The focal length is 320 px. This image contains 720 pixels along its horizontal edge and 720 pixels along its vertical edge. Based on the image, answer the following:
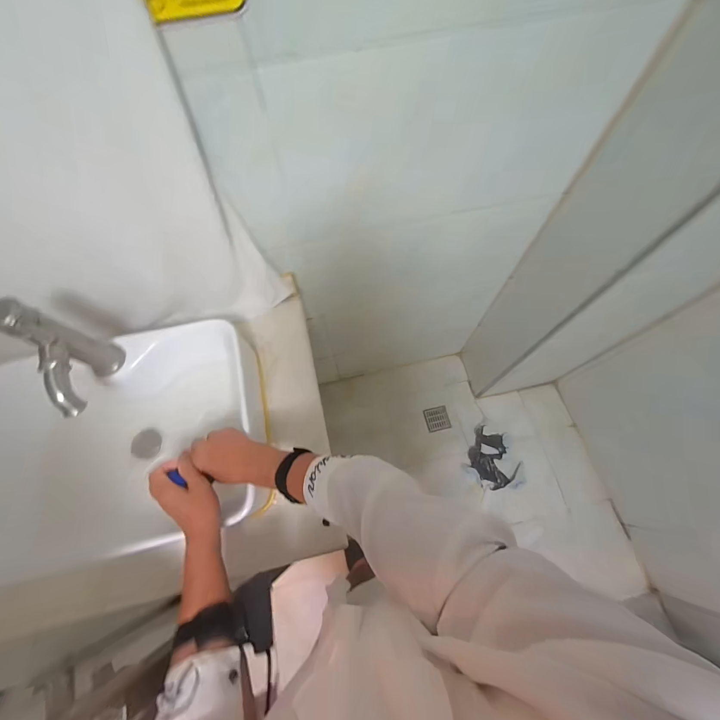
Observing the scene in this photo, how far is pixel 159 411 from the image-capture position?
0.627 metres

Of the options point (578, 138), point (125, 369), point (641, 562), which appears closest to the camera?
point (125, 369)

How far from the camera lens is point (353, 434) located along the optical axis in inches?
55.03

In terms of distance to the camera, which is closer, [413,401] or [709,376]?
[709,376]

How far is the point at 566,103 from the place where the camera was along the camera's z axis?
0.795 metres

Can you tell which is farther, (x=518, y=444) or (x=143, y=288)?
(x=518, y=444)

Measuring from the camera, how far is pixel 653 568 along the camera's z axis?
1067 millimetres

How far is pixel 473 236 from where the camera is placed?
3.702 feet

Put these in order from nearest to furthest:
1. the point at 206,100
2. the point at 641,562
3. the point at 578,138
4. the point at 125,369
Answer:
the point at 206,100
the point at 125,369
the point at 578,138
the point at 641,562

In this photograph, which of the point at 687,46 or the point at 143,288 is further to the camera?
the point at 143,288

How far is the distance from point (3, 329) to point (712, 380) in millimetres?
1472

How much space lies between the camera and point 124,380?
23.03 inches

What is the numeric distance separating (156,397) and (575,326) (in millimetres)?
1437

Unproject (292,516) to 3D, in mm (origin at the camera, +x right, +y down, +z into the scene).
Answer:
(-124, 287, 581)

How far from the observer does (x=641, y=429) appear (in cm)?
107.6

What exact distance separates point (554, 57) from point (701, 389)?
95.6cm

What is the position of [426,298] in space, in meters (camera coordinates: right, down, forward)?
(0.281, -0.263, 1.341)

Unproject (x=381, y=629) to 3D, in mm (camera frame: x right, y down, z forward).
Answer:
(16, 206, 241)

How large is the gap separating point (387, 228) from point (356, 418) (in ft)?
2.646

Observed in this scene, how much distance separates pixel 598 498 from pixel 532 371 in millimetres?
566

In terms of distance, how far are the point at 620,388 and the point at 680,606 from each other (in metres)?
0.702

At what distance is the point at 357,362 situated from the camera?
4.841ft

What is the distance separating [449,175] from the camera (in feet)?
3.465
